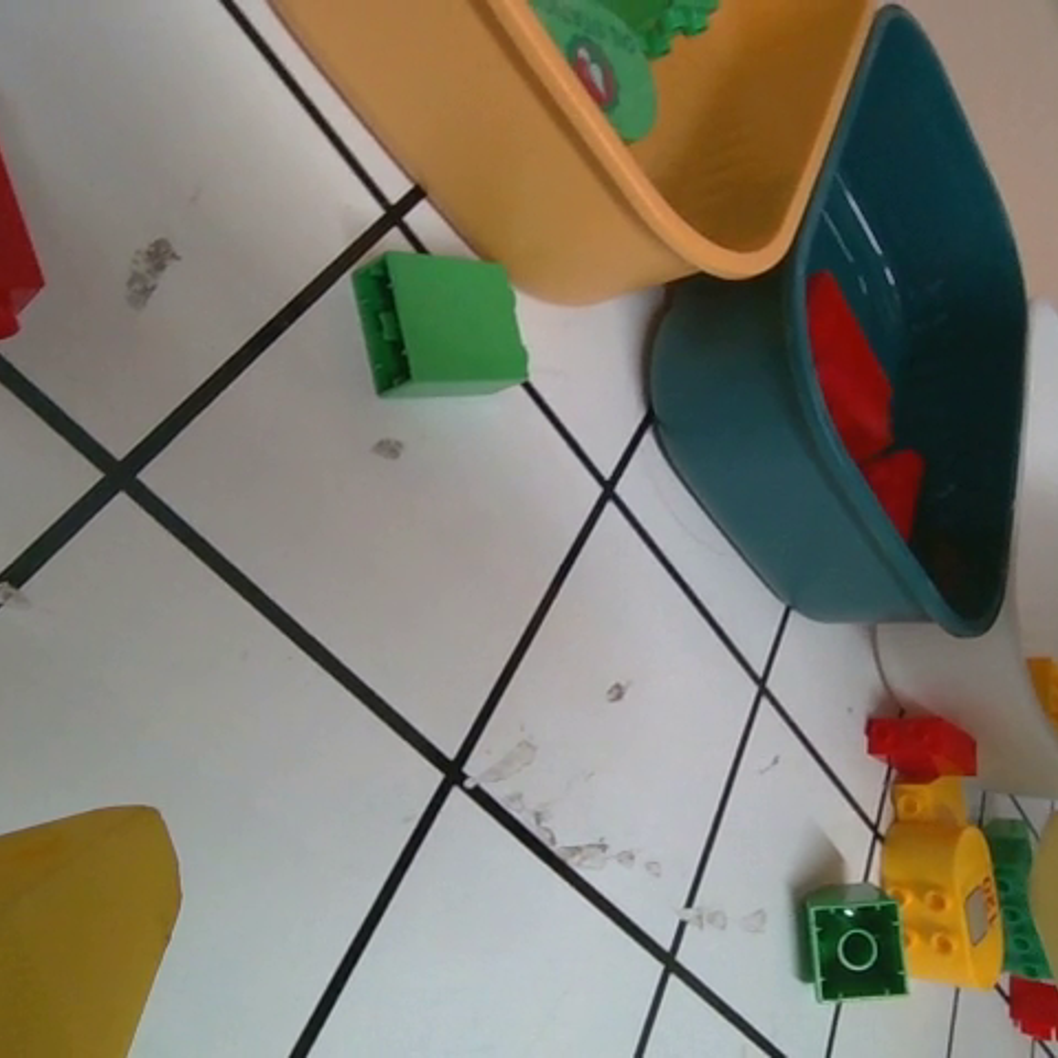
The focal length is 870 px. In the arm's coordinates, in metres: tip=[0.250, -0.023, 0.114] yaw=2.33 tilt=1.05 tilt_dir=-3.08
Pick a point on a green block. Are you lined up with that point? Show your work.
Green block: at (435, 314)
Spot straight below the gripper: (176, 816)
Gap right in the picture ≈ 0.039 m
Gap up in the picture ≈ 0.114 m
Picture right, in the arm's axes = (cos(yaw), sin(yaw)) = (cos(2.33), sin(2.33)) = (-0.688, 0.725)
Picture up, in the arm's axes = (-sin(yaw), cos(yaw)) = (-0.725, -0.688)
Move = gap right × picture right + gap up × picture up = 0.039 × (-0.688, 0.725) + 0.114 × (-0.725, -0.688) = (-0.109, -0.050) m
Target = tip + move = (0.250, -0.023) + (-0.109, -0.050) = (0.141, -0.073) m
Length of the move = √((-0.109)² + (-0.050)²) = 0.120 m
Lined up (within 0.02 m)? 0.120 ≥ 0.02, so no
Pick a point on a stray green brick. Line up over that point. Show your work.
Stray green brick: at (1008, 865)
Spot straight below the gripper: (176, 816)
Gap right in the picture ≈ 0.359 m
Gap up in the picture ≈ -0.032 m
Picture right, in the arm's axes = (cos(yaw), sin(yaw)) = (cos(2.33), sin(2.33)) = (-0.688, 0.725)
Picture up, in the arm's axes = (-sin(yaw), cos(yaw)) = (-0.725, -0.688)
Move = gap right × picture right + gap up × picture up = 0.359 × (-0.688, 0.725) + (-0.032) × (-0.725, -0.688) = (-0.224, 0.282) m
Target = tip + move = (0.250, -0.023) + (-0.224, 0.282) = (0.026, 0.259) m
Length of the move = √((-0.224)² + 0.282²) = 0.360 m
Lined up before the move (within 0.02 m)? 0.360 ≥ 0.02, so no
